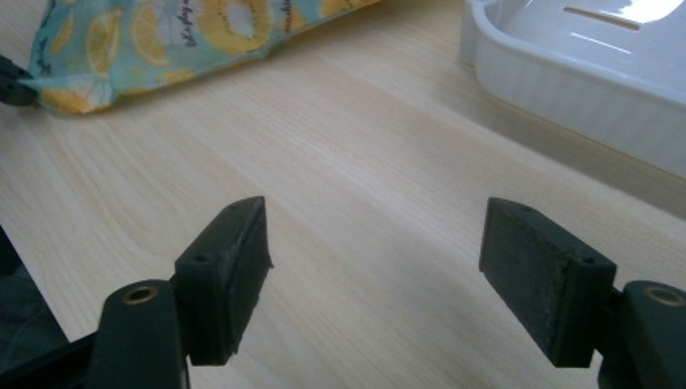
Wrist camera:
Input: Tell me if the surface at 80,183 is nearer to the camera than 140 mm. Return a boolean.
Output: false
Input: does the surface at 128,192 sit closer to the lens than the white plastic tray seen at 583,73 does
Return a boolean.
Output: false
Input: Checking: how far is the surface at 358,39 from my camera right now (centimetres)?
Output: 20.7 cm
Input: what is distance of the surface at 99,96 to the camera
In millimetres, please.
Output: 224 mm
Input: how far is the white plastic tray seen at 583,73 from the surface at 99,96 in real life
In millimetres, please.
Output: 262 mm
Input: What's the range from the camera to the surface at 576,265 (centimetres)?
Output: 6.6 cm
